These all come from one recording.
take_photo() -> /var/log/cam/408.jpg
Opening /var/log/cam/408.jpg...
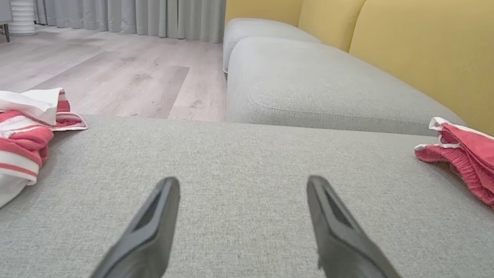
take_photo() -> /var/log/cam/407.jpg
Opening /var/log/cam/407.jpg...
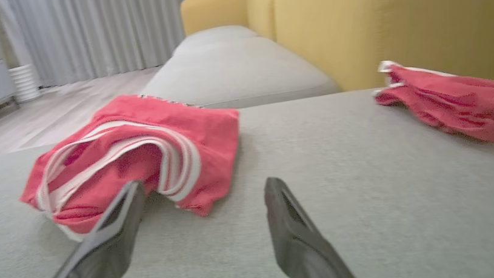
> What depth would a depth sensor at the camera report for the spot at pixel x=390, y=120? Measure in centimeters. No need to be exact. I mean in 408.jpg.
~73 centimetres
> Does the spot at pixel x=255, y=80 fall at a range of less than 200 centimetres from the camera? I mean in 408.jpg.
Yes
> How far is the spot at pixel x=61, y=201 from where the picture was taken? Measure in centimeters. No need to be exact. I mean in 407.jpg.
~22 centimetres
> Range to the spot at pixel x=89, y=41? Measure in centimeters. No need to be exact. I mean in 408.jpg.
~292 centimetres
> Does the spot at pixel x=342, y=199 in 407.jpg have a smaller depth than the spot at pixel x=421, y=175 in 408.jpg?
Yes
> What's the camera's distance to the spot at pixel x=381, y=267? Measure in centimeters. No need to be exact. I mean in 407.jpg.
~20 centimetres
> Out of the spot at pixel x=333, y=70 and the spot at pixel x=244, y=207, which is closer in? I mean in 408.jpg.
The spot at pixel x=244, y=207
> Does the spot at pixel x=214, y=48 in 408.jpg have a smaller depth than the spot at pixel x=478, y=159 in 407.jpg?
No
